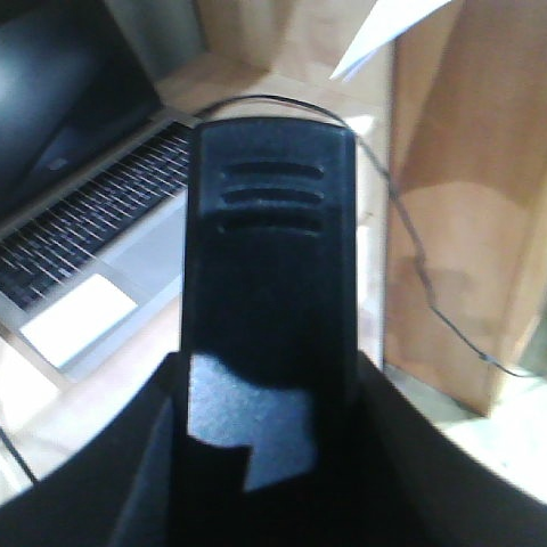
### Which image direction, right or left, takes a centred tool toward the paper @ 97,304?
left

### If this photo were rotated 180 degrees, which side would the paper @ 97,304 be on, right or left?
right

